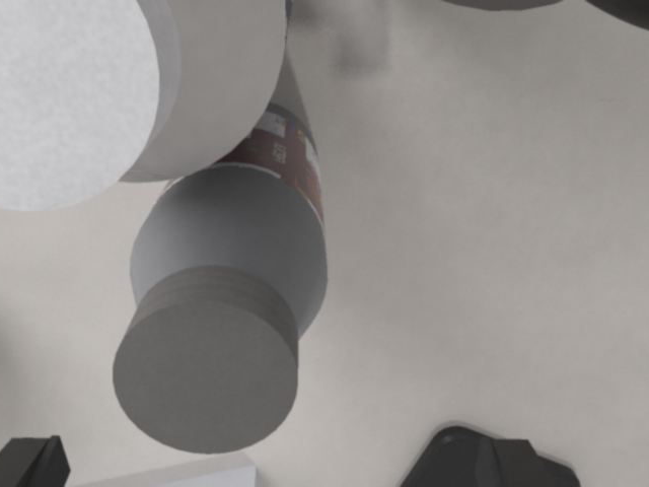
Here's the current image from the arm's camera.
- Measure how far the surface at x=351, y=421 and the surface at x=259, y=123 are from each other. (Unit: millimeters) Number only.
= 138
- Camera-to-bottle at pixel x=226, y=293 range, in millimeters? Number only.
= 103
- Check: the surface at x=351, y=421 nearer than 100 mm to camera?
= No.
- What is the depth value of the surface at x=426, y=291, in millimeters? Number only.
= 242
